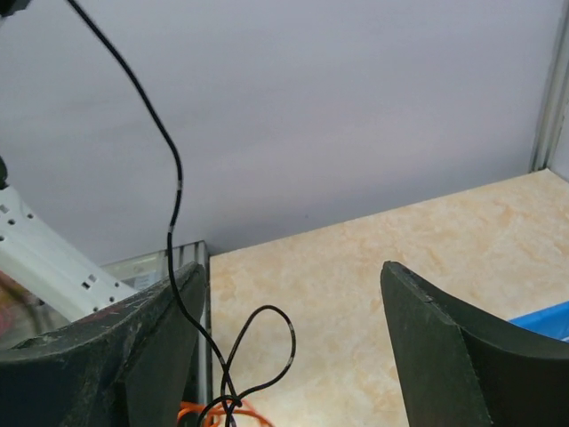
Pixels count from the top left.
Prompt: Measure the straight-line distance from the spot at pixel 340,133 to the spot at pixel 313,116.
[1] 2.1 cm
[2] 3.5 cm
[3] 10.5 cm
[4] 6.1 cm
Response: 4

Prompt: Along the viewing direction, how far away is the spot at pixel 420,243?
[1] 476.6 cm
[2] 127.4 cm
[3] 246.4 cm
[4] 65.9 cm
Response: 4

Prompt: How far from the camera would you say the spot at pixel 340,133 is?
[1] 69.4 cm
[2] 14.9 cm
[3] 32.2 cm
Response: 1

